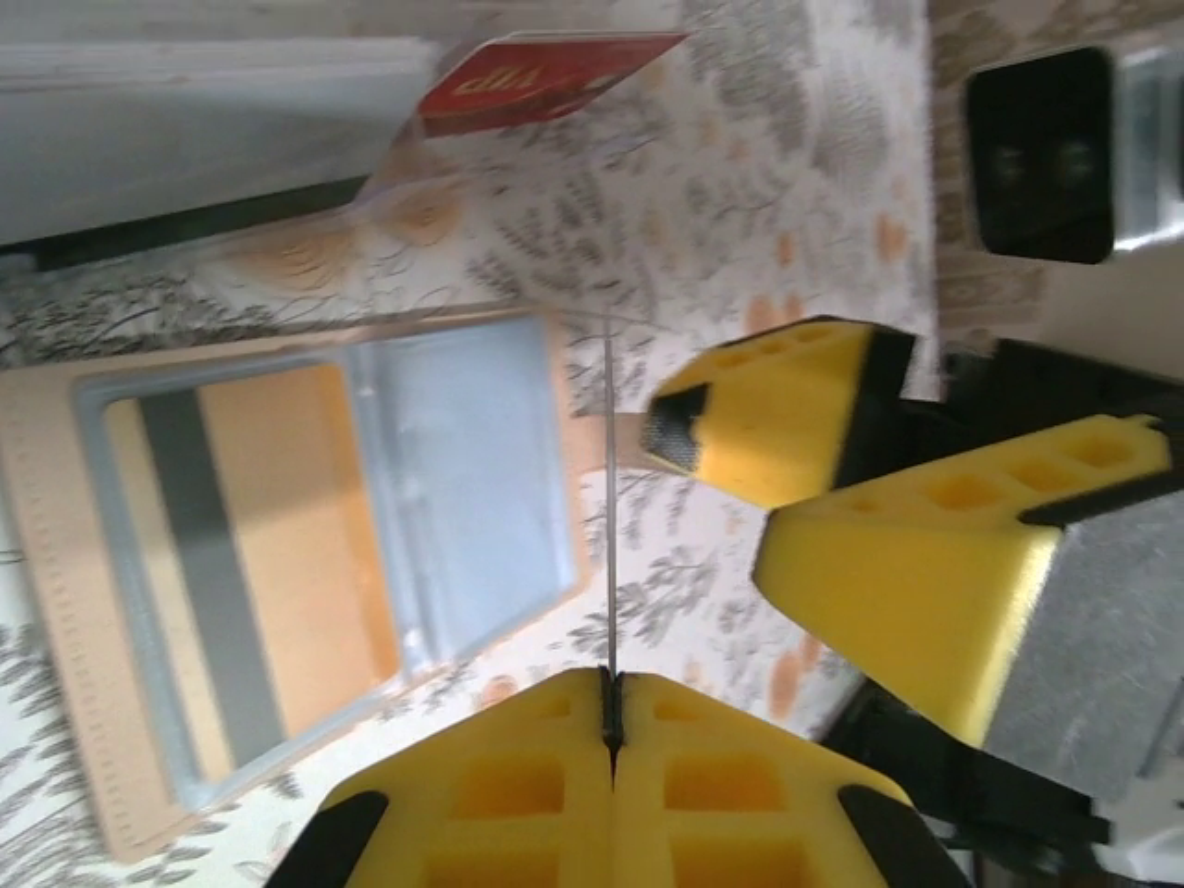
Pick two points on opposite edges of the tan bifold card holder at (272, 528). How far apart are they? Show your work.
True span ~ 15.9 cm
Opposite edges: (46, 623), (576, 479)
Apparent span = sqrt((576 - 46)**2 + (623 - 479)**2) = 549 px
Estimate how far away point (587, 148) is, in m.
0.265
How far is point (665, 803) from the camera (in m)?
0.063
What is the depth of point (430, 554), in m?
0.205
